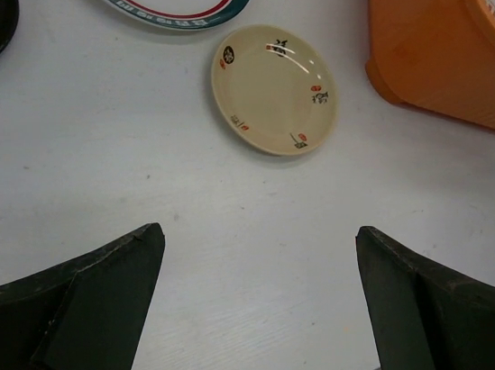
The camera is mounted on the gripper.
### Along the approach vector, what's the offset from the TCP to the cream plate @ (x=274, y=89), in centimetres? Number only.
25.9

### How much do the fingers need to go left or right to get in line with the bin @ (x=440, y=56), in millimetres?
182 right

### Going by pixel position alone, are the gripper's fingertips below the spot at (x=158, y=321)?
no

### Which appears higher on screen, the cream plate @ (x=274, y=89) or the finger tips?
the cream plate @ (x=274, y=89)

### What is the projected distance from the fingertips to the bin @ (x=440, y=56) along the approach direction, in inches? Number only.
10.4

